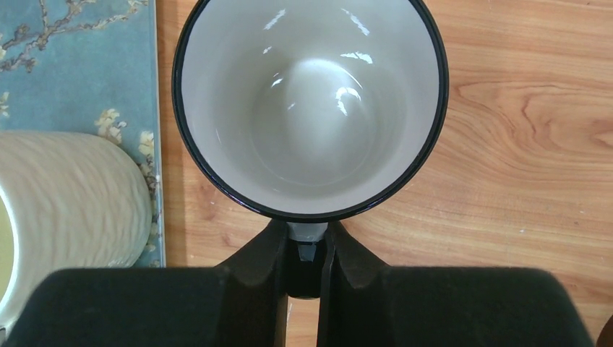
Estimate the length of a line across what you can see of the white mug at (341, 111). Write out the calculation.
True span ~ 8.6 cm
Endpoints: (175, 111), (444, 111)
Span in the image = 444 - 175 = 269 px
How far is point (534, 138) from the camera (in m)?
0.18
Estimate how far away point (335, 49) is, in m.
0.12
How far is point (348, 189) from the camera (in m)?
0.11
